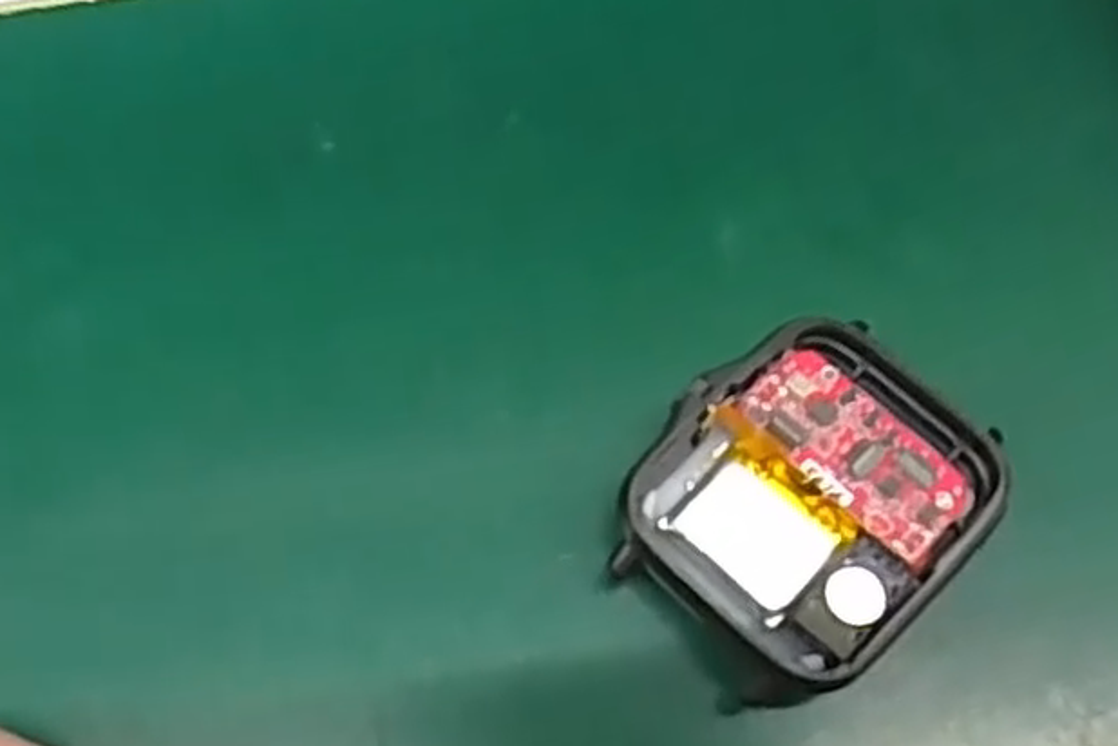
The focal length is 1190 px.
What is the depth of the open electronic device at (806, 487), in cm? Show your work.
Edges: (996, 431), (742, 703)
True size ≈ 4.9 cm
Apparent size = √((996 - 742)² + (703 - 431)²) = 372 px
Distance from the camera = focal length · true size / apparent size = 1190 · 4.9 / 372 = 15.7 cm
